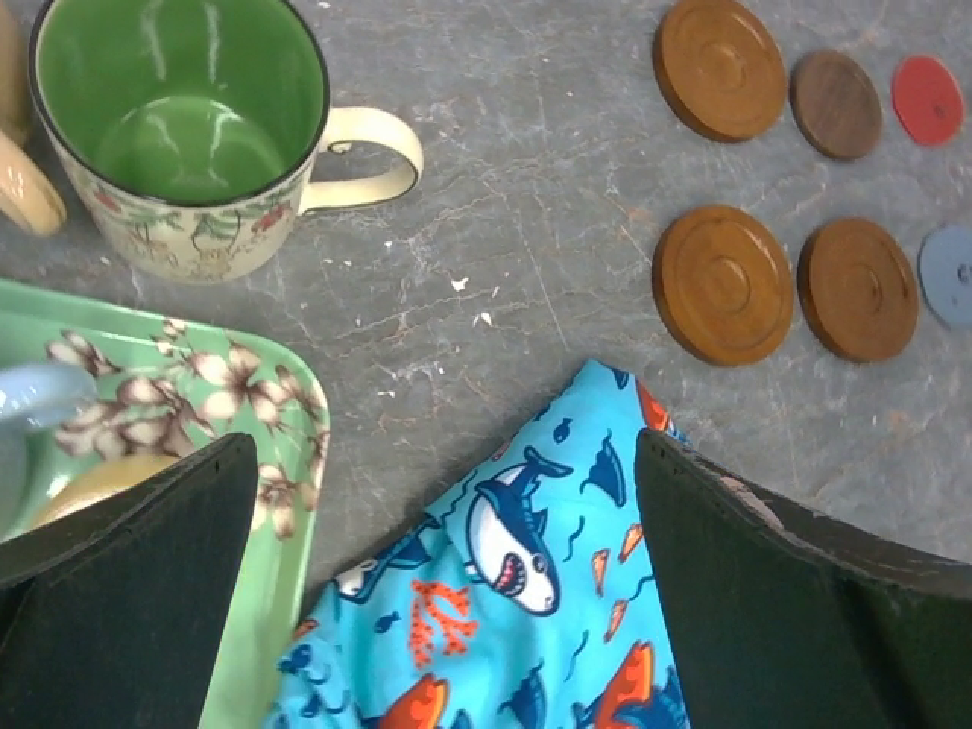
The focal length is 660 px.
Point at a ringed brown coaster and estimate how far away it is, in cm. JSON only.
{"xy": [720, 266], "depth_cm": 43.8}
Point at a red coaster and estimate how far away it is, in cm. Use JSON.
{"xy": [925, 90], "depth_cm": 54.8}
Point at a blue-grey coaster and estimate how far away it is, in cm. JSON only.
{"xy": [957, 284], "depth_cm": 52.6}
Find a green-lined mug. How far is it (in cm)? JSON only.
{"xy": [178, 84], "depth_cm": 30.8}
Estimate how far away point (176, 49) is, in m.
0.282
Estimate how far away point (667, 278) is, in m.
0.417
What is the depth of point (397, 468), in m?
0.352
